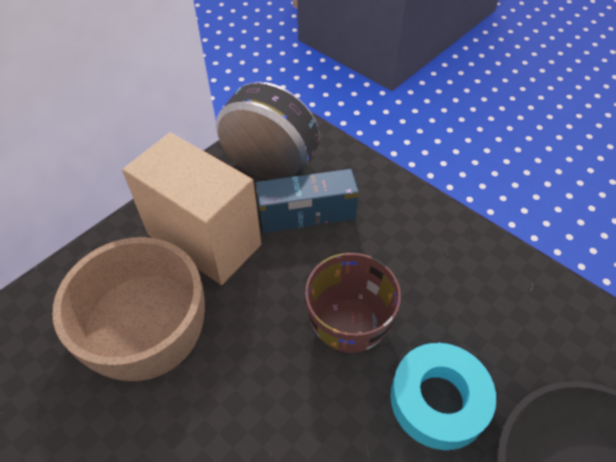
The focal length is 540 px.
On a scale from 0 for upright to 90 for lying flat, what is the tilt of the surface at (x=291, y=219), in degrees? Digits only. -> 0
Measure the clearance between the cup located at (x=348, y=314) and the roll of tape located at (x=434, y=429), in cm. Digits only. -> 1.9
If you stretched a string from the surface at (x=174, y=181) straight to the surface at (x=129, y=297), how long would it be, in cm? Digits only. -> 9.9
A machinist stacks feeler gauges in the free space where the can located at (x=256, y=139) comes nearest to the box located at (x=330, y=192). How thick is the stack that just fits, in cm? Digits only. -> 1.1
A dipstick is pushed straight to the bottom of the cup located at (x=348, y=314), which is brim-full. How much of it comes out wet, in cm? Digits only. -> 4.6
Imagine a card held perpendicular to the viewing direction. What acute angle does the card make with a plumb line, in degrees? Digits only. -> 53
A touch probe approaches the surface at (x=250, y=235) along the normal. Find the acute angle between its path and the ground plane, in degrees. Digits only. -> 0
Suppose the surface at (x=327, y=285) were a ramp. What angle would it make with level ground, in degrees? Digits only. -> 76
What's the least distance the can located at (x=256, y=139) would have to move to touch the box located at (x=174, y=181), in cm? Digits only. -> 4.5
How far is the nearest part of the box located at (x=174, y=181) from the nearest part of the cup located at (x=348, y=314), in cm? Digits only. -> 6.7
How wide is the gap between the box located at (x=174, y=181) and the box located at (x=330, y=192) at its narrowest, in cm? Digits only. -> 1.0
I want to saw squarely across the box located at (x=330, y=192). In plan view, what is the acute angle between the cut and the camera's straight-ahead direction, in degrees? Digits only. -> 10
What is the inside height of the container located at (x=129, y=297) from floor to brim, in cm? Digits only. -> 3.8
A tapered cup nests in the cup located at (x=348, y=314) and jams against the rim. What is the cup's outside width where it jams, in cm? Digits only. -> 6.1
